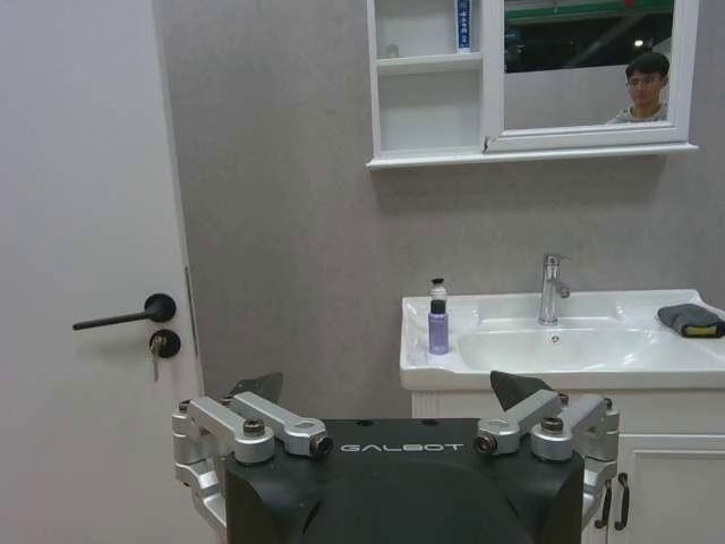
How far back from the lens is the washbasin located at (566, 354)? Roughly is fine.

46 inches

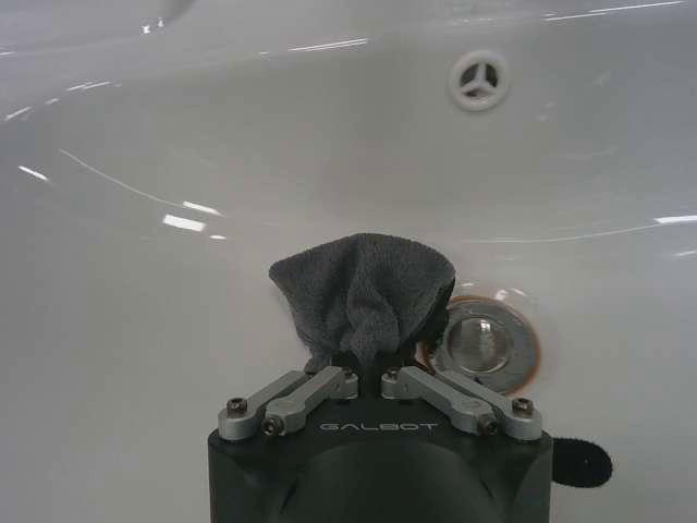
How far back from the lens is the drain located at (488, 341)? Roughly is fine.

9 inches

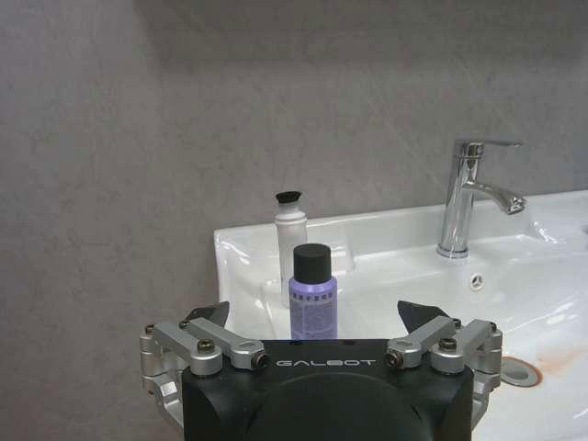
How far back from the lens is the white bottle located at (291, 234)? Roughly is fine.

17 inches

